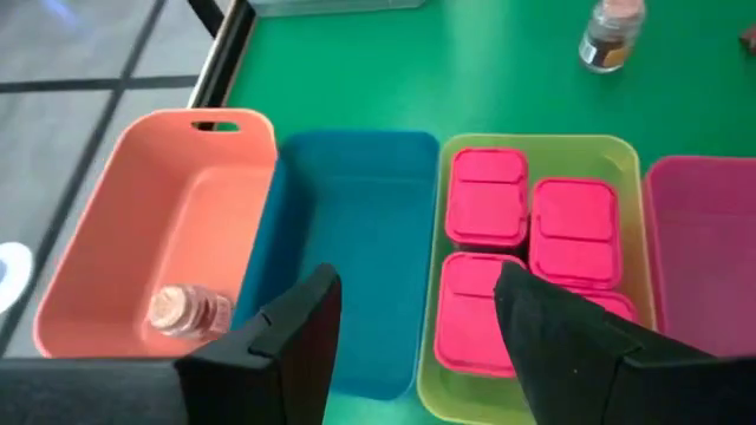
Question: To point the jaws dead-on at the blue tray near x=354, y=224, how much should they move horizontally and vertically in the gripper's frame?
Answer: left 0.034 m, down 0.067 m

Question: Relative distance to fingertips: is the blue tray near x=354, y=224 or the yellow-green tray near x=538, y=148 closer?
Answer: the yellow-green tray

